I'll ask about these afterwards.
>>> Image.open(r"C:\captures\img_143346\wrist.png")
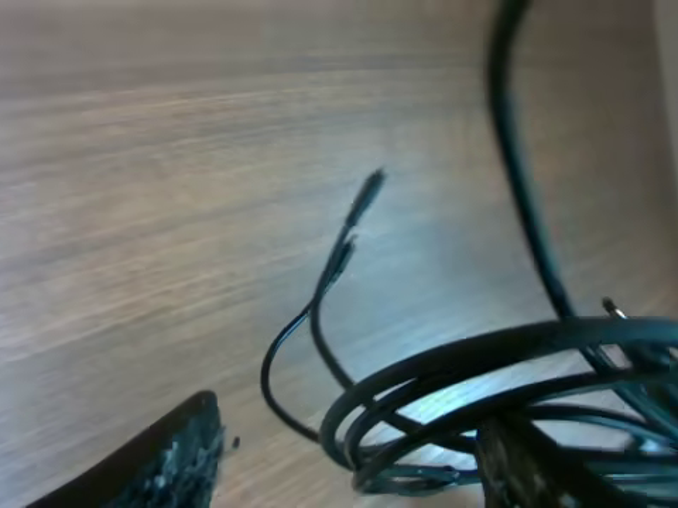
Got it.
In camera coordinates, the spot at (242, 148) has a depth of three hundred fifty-nine millimetres.
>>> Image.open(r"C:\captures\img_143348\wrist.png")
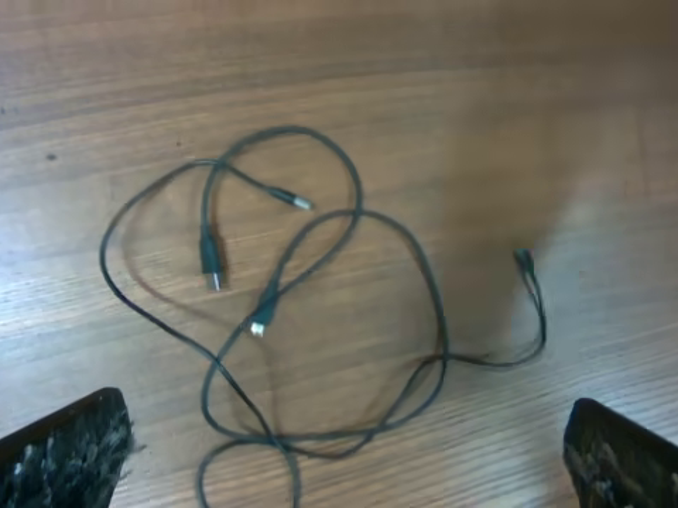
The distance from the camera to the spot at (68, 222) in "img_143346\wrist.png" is two hundred ninety-nine millimetres.
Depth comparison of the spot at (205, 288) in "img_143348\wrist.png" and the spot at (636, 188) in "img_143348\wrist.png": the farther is the spot at (636, 188) in "img_143348\wrist.png".
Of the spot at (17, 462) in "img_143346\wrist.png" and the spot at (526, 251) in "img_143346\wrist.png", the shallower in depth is the spot at (17, 462) in "img_143346\wrist.png".
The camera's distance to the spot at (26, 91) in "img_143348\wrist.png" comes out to three hundred twenty-nine millimetres.
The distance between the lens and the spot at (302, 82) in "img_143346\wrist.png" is three hundred eighty-six millimetres.
